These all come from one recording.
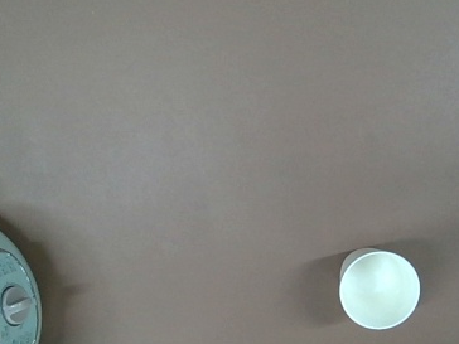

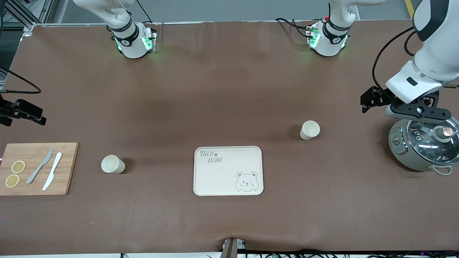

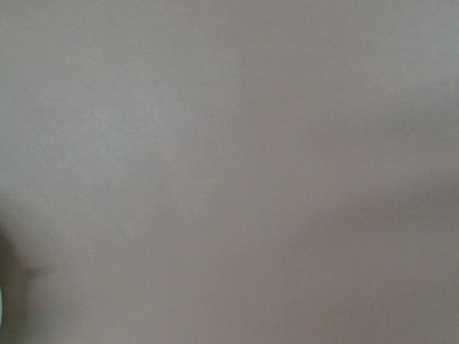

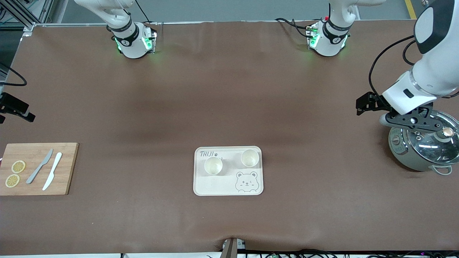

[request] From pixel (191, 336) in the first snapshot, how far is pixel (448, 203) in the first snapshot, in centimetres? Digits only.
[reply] 33.1
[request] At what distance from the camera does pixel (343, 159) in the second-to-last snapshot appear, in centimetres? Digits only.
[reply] 53.2
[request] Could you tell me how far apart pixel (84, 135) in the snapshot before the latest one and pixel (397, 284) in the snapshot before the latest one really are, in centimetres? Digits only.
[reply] 38.9
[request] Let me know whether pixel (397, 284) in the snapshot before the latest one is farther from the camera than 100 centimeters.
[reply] No.
